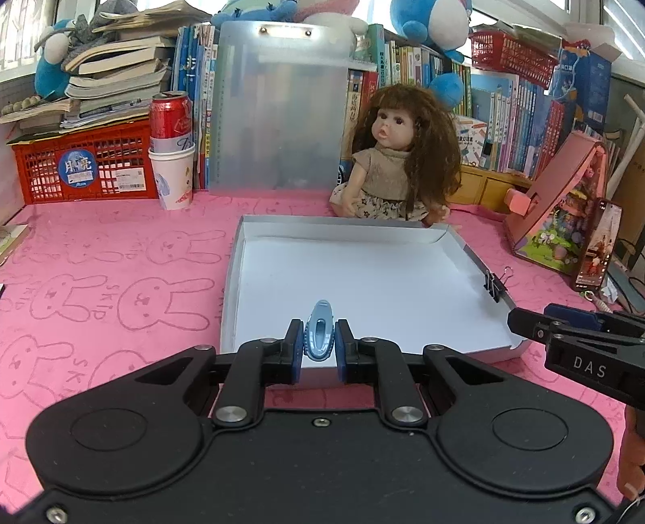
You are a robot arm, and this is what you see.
Estimate the distance that separates the surface at (206, 270) and the white tray seen at (451, 238). In centimetres, please. Reply in plain English. Straight-line distance, the surface at (206, 270) to the white tray seen at (451, 238): 33.8 centimeters.
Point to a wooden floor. No wooden floor in view, so I can't say.
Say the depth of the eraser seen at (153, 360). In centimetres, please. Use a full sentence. This image doesn't seem to have an eraser in it.
I'm trying to figure out if the surface at (259, 186) or the pink mat seen at (100, 290) is closer to the camera. Which? Use a full sentence. Out of the surface at (259, 186) and the pink mat seen at (100, 290), closest to the camera is the pink mat seen at (100, 290).
